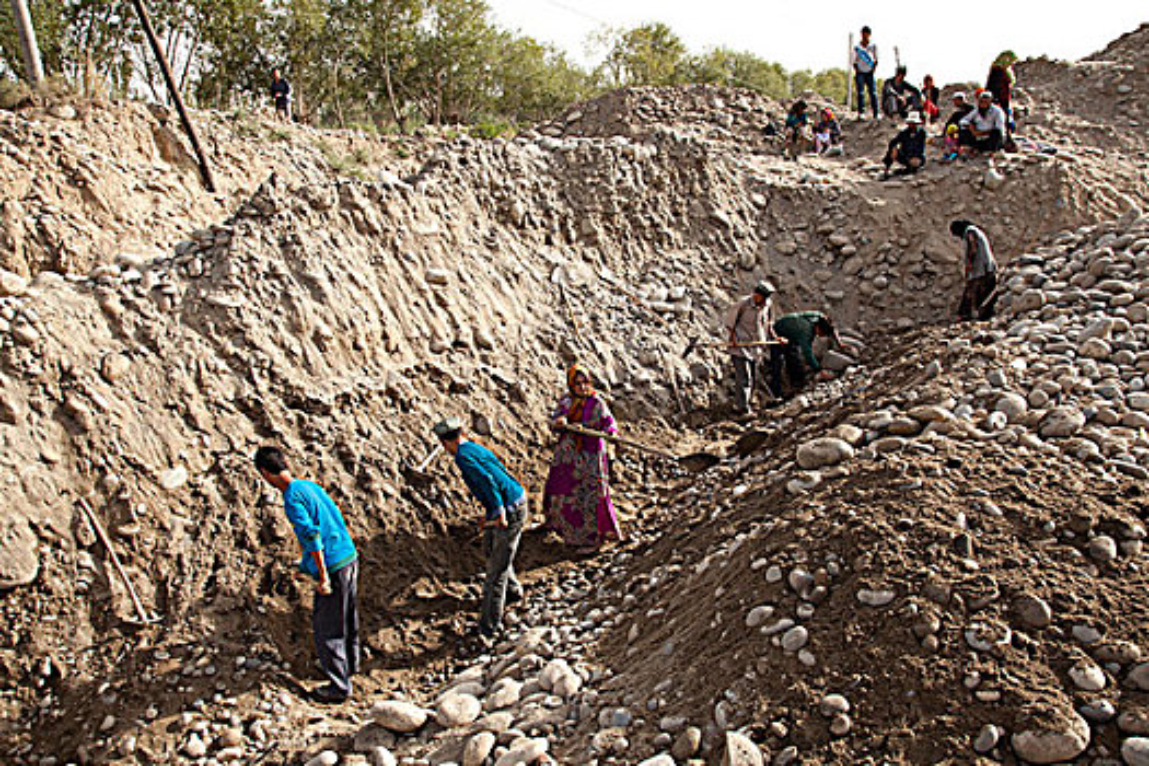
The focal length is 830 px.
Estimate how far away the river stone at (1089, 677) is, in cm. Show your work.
Edge pixels: (1069, 677), (1106, 677)
Physical span ~ 13.3 cm
Apparent span = 1106 - 1069 = 37 px
Depth = focal length * physical span / apparent span = 830 * 13.3 / 37 = 298.4 cm
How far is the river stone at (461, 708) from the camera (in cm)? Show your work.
Edge pixels: (434, 710), (482, 710)
Physical span ~ 23.1 cm
Apparent span = 482 - 434 = 48 px
Depth = focal length * physical span / apparent span = 830 * 23.1 / 48 = 399.4 cm
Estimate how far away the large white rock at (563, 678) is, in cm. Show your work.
Edge pixels: (544, 665), (574, 695)
Physical span ~ 20.8 cm
Apparent span = sqrt((574 - 544)**2 + (695 - 665)**2) = 42 px
Depth = focal length * physical span / apparent span = 830 * 20.8 / 42 = 411.0 cm
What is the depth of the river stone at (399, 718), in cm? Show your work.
Edge pixels: (370, 711), (427, 721)
Physical span ~ 27.8 cm
Apparent span = sqrt((427 - 370)**2 + (721 - 711)**2) = 58 px
Depth = focal length * physical span / apparent span = 830 * 27.8 / 58 = 397.8 cm
